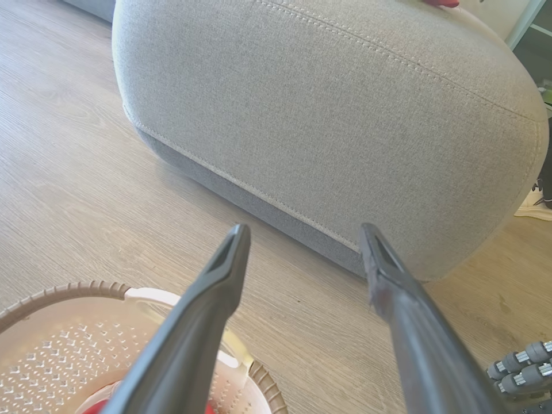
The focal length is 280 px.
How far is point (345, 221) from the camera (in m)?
0.355
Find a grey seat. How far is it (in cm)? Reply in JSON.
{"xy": [346, 111], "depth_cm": 28.4}
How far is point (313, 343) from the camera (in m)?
0.387
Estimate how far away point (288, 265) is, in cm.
46.6
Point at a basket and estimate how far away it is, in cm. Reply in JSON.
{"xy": [62, 342], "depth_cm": 22.9}
